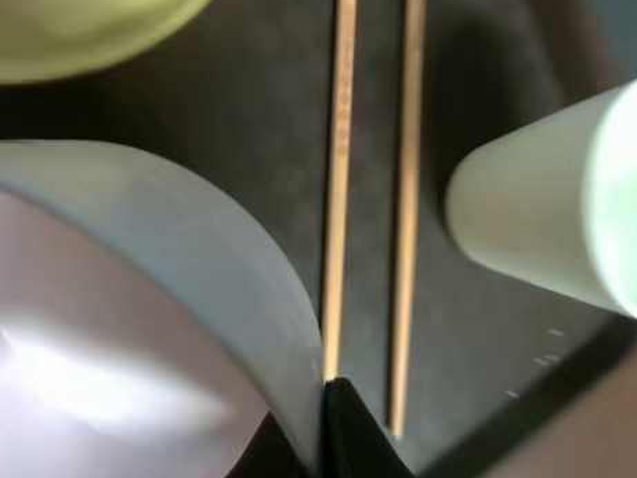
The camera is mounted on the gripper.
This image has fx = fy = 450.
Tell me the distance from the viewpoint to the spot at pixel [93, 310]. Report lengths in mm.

129mm

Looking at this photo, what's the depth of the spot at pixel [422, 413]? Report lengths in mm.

207mm

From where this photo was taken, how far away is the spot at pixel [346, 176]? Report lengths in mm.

188mm

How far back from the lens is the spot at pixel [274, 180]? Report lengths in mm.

181mm

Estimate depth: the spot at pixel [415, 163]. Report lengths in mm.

199mm

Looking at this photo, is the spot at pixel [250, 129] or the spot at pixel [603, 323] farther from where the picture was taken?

the spot at pixel [603, 323]

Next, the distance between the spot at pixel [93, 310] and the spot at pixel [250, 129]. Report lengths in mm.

89mm

